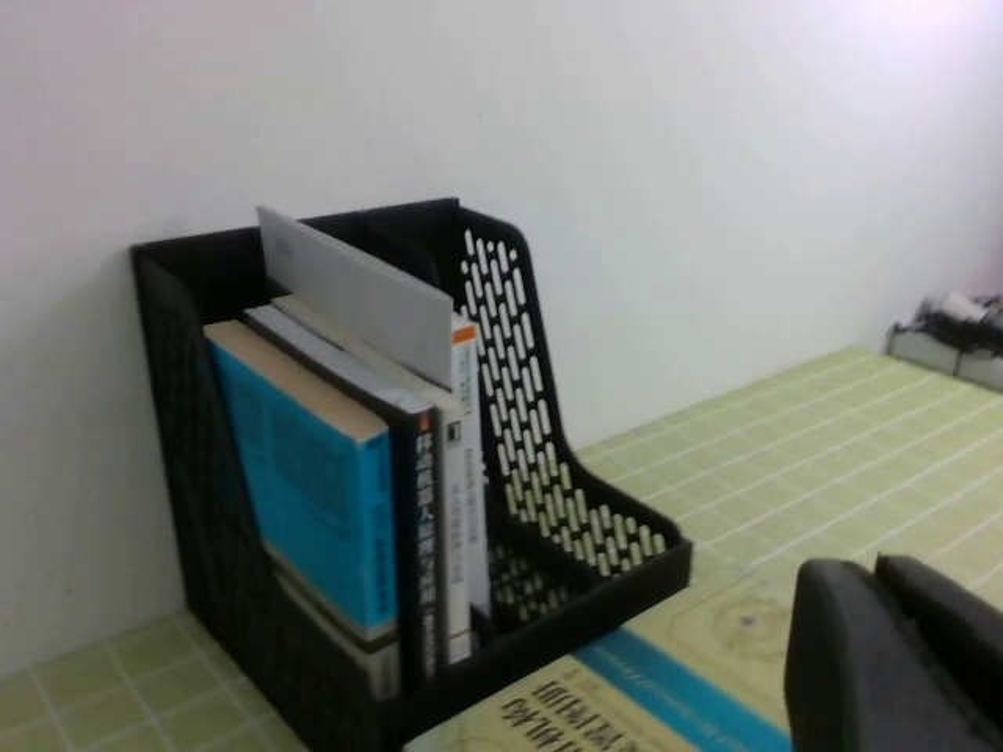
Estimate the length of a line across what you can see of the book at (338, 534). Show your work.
Real size ~ 15.0 cm
Endpoints: (290, 358), (368, 644)
Size in the image = sqrt((368 - 290)**2 + (644 - 358)**2) = 296 px
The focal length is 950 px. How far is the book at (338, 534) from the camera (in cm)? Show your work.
Depth = focal length * real size / size in the image = 950 * 15.0 / 296 = 48.1 cm
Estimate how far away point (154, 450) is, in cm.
63.2
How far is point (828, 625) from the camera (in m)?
0.10
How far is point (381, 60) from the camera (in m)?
0.64
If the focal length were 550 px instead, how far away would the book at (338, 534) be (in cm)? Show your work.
Depth = focal length * real size / size in the image = 550 * 15.0 / 296 = 27.9 cm
